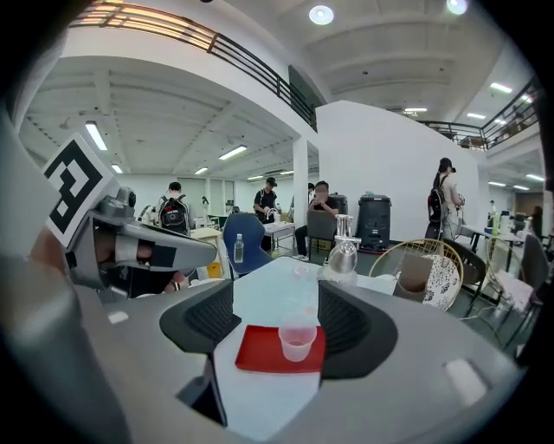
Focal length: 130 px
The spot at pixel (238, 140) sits 3.04 m from the camera.
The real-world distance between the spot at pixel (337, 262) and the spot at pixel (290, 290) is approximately 0.24 m.
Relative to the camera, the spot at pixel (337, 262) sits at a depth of 0.23 m.
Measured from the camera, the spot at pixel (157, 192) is 4.33 m away.
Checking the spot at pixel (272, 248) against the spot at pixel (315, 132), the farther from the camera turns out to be the spot at pixel (315, 132).
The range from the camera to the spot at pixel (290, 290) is 0.41 m.
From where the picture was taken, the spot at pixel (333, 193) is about 2.69 m away.
